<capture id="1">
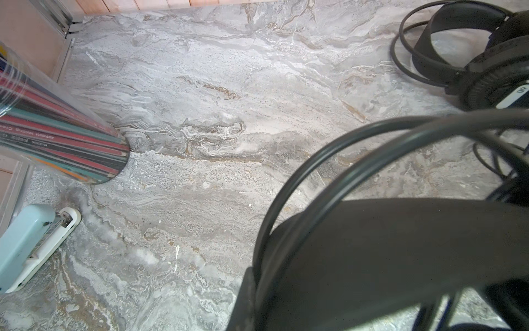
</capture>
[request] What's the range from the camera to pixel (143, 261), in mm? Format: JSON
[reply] {"estimate_mm": 240}
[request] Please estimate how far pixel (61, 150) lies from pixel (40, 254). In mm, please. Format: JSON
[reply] {"estimate_mm": 134}
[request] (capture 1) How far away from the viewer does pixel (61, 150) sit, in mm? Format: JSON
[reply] {"estimate_mm": 209}
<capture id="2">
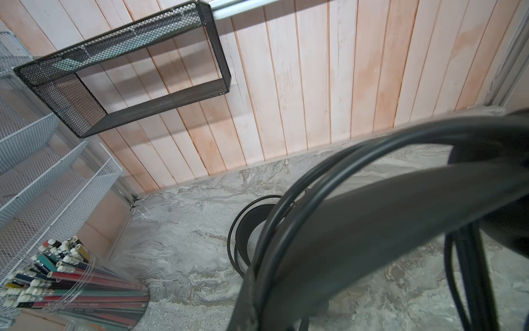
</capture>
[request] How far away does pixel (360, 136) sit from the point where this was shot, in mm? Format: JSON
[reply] {"estimate_mm": 598}
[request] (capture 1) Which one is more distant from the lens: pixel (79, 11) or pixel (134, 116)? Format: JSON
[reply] {"estimate": "pixel (79, 11)"}
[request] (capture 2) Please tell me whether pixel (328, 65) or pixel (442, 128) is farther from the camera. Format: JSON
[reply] {"estimate": "pixel (328, 65)"}
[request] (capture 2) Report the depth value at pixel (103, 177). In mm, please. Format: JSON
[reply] {"estimate_mm": 444}
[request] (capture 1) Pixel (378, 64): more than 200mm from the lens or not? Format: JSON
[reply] {"estimate": true}
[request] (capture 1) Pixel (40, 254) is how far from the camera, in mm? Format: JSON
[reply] {"estimate_mm": 234}
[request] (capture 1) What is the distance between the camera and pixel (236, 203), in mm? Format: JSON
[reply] {"estimate_mm": 262}
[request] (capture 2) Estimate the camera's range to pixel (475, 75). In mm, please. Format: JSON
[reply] {"estimate_mm": 528}
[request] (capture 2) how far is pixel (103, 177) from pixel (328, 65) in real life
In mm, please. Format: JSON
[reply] {"estimate_mm": 618}
